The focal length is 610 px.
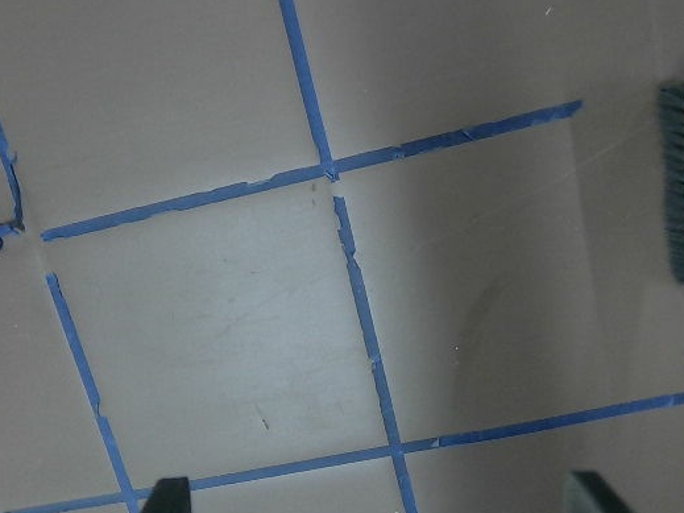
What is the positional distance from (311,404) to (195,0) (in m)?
0.320

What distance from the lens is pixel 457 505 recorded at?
1.695 ft

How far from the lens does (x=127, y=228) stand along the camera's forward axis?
47.5 cm

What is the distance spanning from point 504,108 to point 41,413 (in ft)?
1.480

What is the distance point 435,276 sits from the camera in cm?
47.2

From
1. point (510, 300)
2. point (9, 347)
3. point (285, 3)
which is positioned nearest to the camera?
point (285, 3)

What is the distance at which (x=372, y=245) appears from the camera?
469 millimetres

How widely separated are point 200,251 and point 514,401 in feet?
0.909

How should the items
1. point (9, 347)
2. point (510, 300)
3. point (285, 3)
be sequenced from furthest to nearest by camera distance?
point (9, 347), point (510, 300), point (285, 3)

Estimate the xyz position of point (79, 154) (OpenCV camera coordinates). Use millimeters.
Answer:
(-200, -77, 464)

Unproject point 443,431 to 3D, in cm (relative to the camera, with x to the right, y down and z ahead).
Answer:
(8.3, 14.4, 50.2)

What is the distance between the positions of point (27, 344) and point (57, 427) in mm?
78

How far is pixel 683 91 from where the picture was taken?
16.97 inches

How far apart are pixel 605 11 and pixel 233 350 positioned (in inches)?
14.48

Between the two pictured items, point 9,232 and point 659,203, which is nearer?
point 659,203

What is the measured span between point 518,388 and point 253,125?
29.1 centimetres

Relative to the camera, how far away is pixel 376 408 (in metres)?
0.500

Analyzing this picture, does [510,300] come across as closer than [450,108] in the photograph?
No

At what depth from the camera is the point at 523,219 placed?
458 millimetres

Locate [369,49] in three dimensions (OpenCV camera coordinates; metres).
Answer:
(0.019, -0.146, 0.437)

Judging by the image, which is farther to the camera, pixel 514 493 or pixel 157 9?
pixel 514 493

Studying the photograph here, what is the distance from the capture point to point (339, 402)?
500 mm

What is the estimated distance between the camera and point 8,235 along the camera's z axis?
481mm
